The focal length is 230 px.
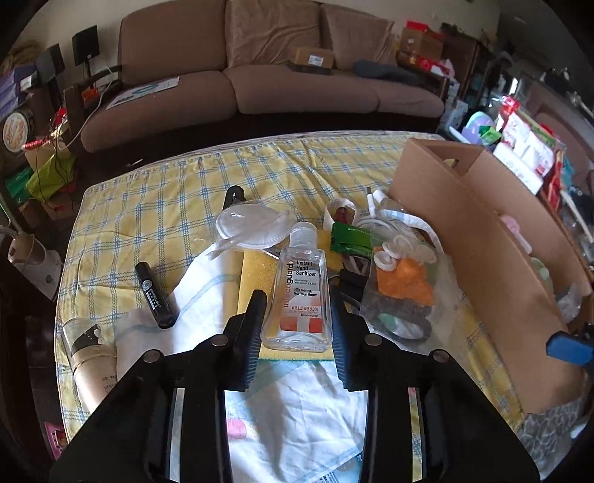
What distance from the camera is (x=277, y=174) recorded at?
0.284 meters

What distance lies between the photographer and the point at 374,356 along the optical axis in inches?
2.67

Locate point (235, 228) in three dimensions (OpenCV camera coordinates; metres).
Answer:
(-0.039, -0.007, 0.147)

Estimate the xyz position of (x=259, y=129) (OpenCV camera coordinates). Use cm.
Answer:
(-13.5, -41.0, 78.2)

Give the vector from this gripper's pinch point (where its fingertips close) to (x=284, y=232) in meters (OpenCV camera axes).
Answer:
(-0.007, -0.039, 0.022)

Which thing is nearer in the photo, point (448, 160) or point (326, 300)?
point (326, 300)

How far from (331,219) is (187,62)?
4.119 ft

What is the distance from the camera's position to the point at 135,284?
0.577 feet

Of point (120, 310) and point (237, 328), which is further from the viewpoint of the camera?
point (120, 310)

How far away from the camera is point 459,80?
1.375 metres

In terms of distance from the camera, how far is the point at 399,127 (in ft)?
3.321

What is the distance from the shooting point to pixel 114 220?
21.8cm

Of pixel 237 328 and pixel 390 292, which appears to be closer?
pixel 237 328

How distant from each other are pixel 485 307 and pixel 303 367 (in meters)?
0.199

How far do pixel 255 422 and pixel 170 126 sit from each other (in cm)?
82.2

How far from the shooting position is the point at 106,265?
0.588 feet

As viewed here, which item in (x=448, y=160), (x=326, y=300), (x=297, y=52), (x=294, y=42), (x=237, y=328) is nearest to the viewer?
(x=237, y=328)

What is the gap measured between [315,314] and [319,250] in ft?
0.142

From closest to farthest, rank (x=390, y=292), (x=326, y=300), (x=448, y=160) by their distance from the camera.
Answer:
(x=326, y=300) → (x=390, y=292) → (x=448, y=160)

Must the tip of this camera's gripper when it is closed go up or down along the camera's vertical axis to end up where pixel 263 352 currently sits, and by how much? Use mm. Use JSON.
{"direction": "down", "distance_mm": 30}

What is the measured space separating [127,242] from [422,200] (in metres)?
0.334

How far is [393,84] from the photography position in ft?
3.097

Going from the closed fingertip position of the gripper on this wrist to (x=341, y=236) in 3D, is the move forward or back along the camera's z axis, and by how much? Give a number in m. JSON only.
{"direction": "forward", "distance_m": 0.047}

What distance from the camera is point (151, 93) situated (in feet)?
1.903

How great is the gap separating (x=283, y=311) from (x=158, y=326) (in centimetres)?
11.5

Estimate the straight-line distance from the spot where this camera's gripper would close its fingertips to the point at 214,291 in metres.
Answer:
0.053

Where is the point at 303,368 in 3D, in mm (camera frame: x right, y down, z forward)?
(5, 84, 132)
